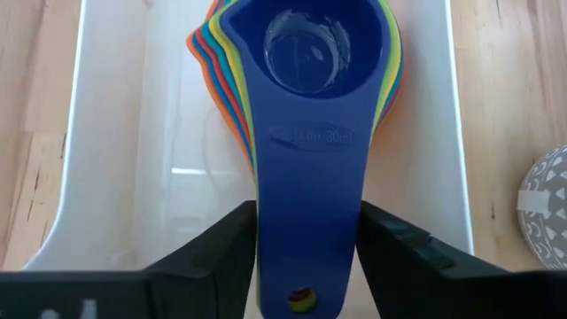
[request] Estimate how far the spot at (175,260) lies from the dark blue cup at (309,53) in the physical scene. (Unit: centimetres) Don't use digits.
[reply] nine centimetres
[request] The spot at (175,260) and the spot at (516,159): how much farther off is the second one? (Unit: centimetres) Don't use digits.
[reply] thirteen centimetres
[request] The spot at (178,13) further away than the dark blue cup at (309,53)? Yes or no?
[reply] yes
